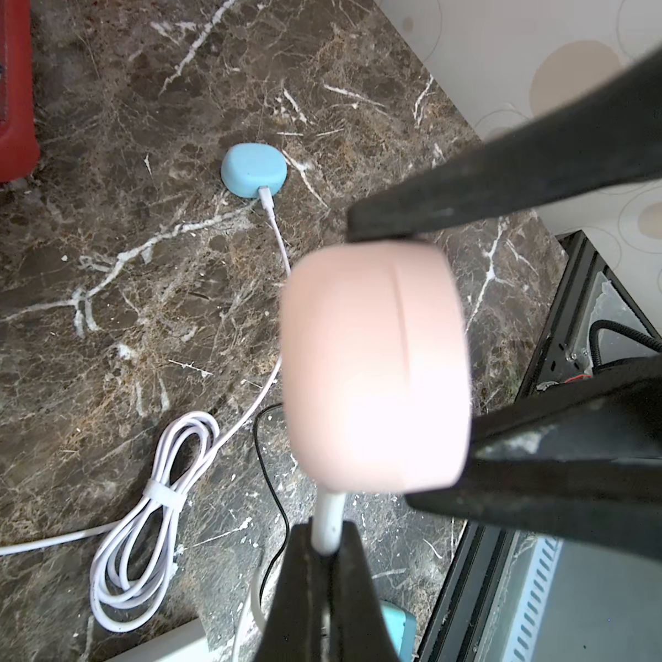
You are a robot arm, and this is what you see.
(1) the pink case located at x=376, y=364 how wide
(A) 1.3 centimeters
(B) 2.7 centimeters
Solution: B
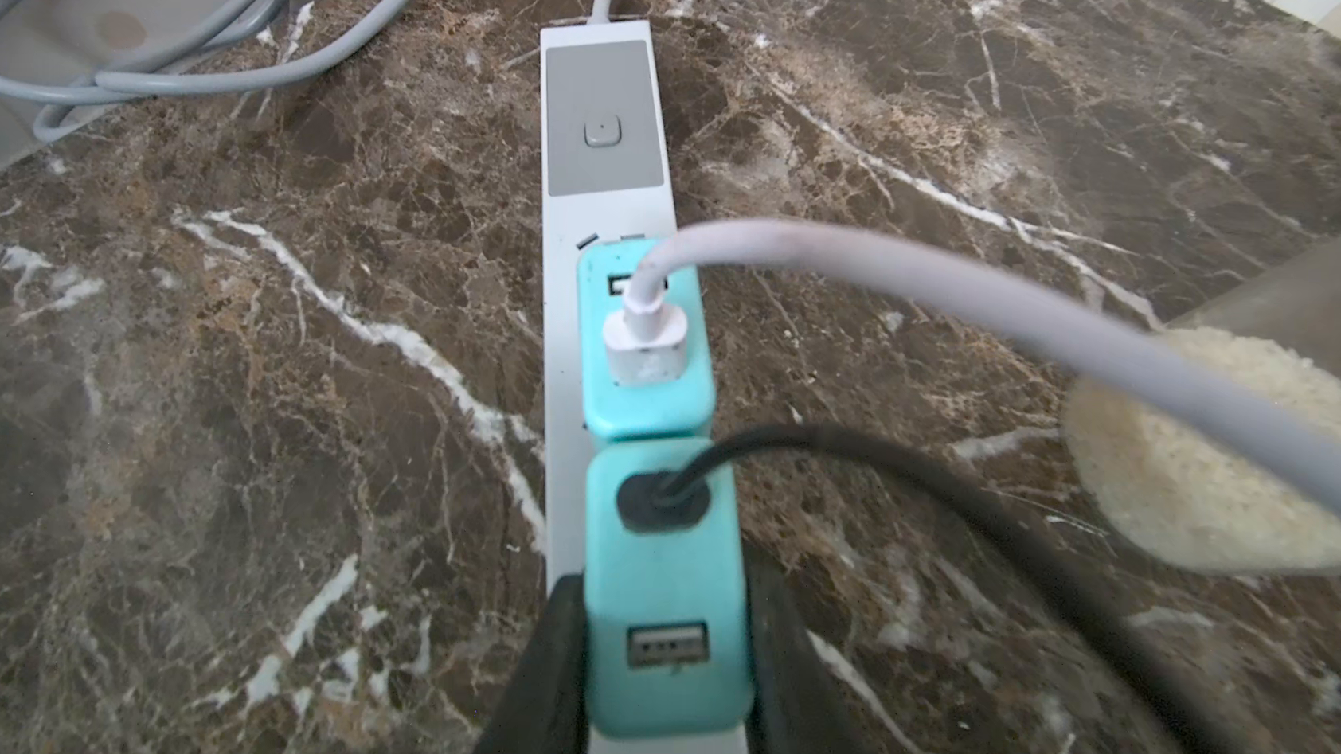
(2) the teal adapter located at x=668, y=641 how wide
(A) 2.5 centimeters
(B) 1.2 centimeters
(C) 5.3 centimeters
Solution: A
